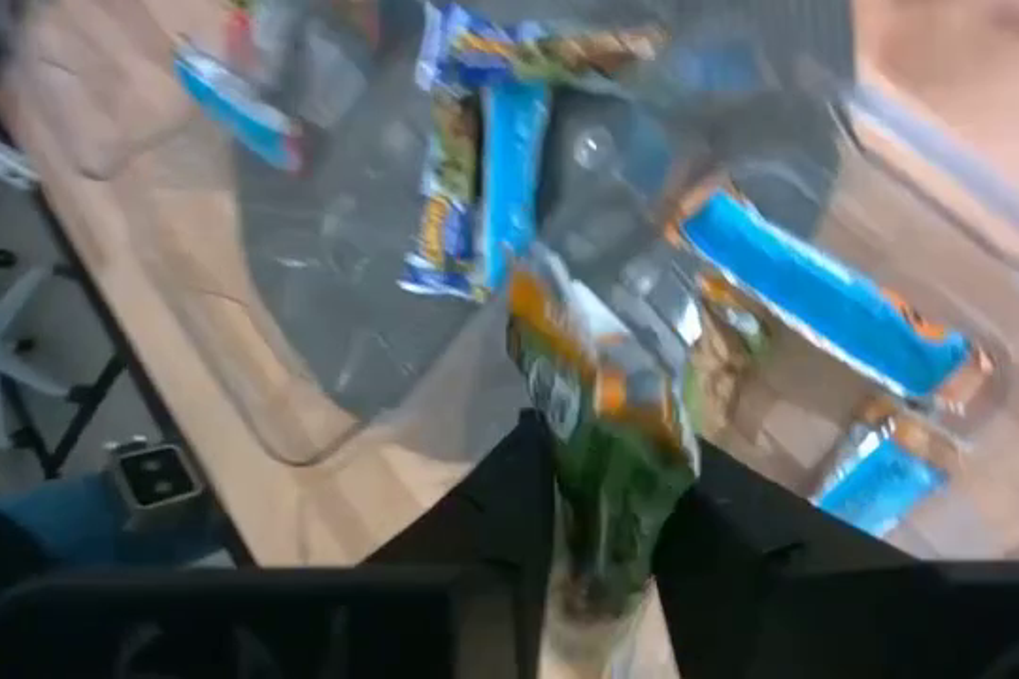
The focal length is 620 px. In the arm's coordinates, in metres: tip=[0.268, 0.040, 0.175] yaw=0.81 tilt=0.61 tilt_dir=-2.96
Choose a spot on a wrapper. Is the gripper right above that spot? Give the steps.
Wrapper: at (606, 510)
Going straight down, the gripper lands at: (774, 372)
Offset right in the picture ≈ 0.010 m (as if seen from straight overhead; perspective puts the point's pixel left of the landing spot)
Offset up in the picture ≈ -0.005 m
Picture right, in the arm's axes = (cos(yaw), sin(yaw)) = (cos(0.81), sin(0.81)) = (0.689, 0.724)
Picture up, in the arm's axes = (-sin(yaw), cos(yaw)) = (-0.724, 0.689)
Move = offset right · picture right + offset up · picture up = 0.010 · (0.689, 0.724) + (-0.005) · (-0.724, 0.689) = (0.011, 0.004) m
Goal = tip + move = (0.268, 0.040) + (0.011, 0.004) = (0.279, 0.044) m
Length of the move = √(0.011² + 0.004²) = 0.012 m
Lined up (within 0.02 m)? 0.012 < 0.02, so yes
